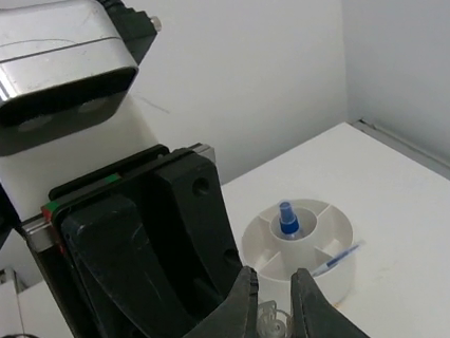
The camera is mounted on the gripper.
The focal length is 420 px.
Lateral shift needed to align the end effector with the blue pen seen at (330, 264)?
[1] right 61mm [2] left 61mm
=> 1
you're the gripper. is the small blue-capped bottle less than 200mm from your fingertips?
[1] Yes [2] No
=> 2
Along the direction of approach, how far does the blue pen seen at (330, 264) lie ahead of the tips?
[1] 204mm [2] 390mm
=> 1
